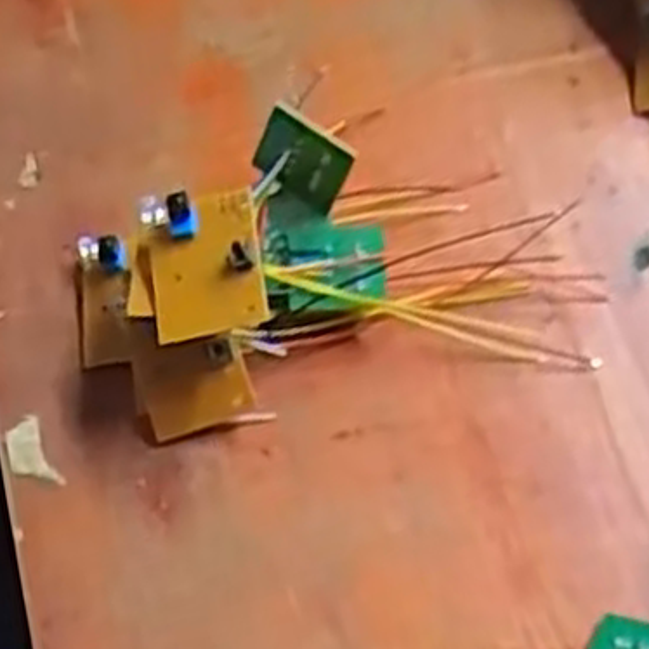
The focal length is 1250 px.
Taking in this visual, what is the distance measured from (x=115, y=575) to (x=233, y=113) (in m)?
0.174

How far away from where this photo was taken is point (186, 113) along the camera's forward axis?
43.5 centimetres

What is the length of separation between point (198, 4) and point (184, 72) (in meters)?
0.039

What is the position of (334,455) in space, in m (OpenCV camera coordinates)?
(0.003, 0.038, 0.361)

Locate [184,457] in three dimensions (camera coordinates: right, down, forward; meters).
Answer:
(-0.041, 0.039, 0.360)

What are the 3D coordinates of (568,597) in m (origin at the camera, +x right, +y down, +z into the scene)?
(0.064, 0.073, 0.335)

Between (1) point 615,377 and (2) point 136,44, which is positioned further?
(2) point 136,44

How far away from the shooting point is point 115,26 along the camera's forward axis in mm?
474

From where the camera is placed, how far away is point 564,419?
1.209ft

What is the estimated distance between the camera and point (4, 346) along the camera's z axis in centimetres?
38.3

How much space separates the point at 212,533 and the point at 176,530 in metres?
0.010

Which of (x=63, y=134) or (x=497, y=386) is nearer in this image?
(x=497, y=386)

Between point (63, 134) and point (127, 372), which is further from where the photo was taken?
point (63, 134)

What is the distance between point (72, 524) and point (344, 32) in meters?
0.220

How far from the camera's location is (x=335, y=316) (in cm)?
38.2

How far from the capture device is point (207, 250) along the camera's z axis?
1.152 ft

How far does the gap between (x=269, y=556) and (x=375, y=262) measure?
96mm

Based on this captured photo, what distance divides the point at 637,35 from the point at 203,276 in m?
0.202

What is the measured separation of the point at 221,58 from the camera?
1.507 feet

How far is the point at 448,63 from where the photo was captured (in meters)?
0.461

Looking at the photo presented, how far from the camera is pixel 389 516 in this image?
350mm
